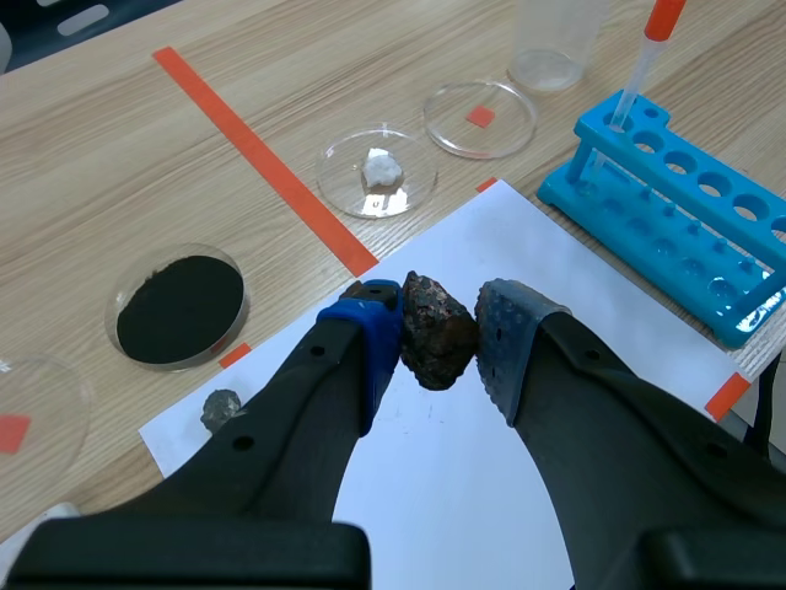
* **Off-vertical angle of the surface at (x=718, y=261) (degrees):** 81
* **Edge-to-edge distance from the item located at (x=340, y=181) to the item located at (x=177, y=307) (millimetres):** 82
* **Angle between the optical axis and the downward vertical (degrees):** 30
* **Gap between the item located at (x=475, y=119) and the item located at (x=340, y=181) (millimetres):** 13
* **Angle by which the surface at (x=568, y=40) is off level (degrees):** 88
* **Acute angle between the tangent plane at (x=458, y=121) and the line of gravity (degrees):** 90
